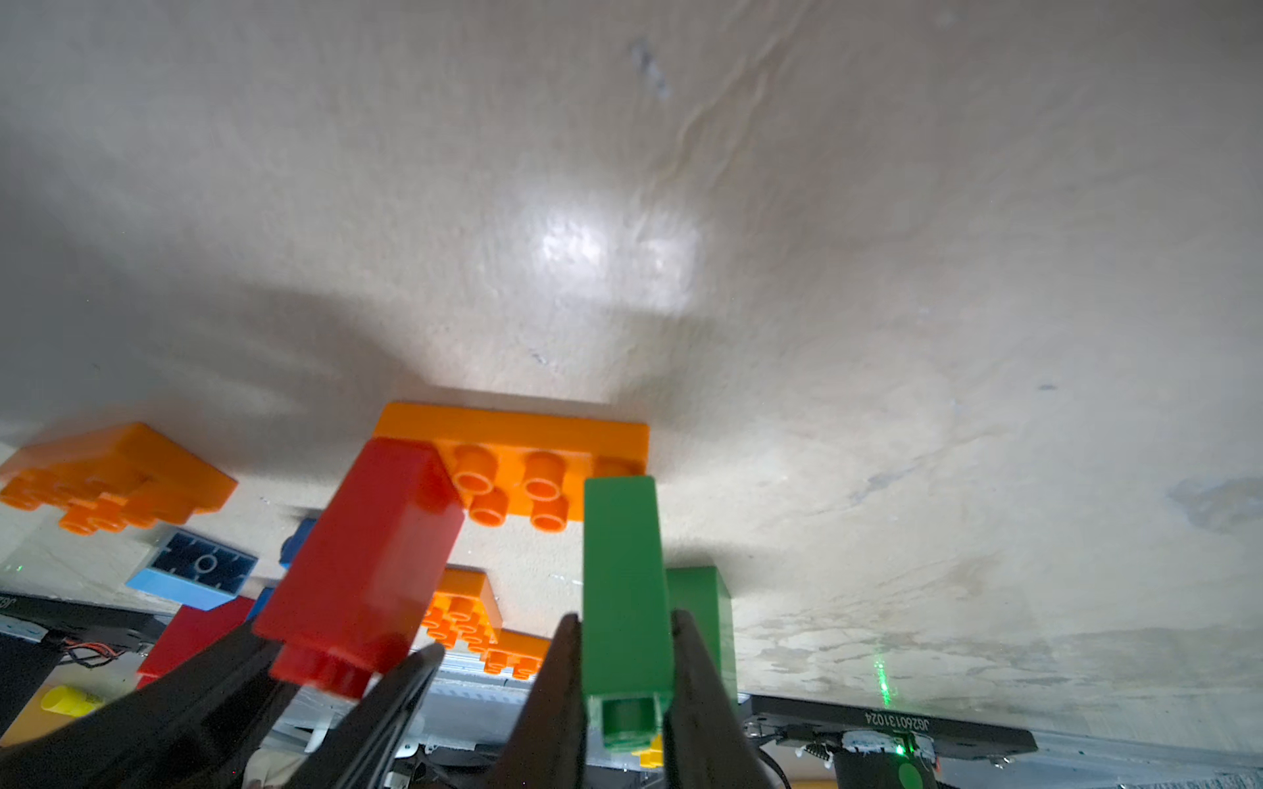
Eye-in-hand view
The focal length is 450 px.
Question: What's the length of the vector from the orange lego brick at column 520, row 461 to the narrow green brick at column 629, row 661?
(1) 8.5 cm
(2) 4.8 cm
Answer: (2) 4.8 cm

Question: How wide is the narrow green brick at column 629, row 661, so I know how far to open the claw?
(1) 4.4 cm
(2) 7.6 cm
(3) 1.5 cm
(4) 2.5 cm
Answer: (3) 1.5 cm

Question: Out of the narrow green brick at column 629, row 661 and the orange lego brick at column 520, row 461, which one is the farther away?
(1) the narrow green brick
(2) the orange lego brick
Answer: (2) the orange lego brick

